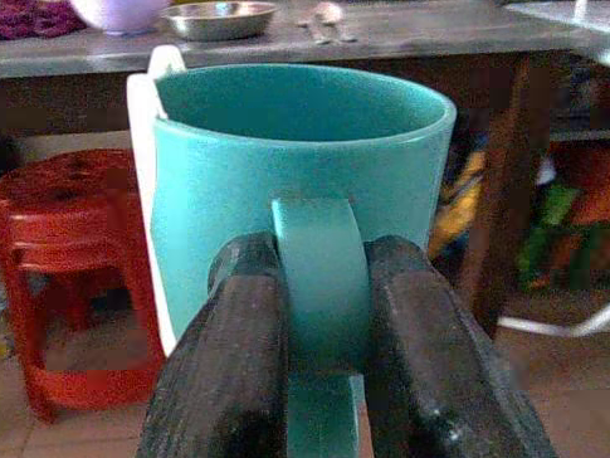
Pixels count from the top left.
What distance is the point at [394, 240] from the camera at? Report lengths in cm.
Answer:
Approx. 9.3 cm
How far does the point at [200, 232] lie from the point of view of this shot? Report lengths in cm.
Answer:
Approx. 10.6 cm
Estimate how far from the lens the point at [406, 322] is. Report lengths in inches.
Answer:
Approx. 2.7 in
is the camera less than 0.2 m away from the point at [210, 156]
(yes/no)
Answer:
Yes
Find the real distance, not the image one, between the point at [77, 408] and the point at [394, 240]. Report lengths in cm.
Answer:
Approx. 110.1 cm
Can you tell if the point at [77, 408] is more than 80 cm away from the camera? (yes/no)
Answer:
Yes
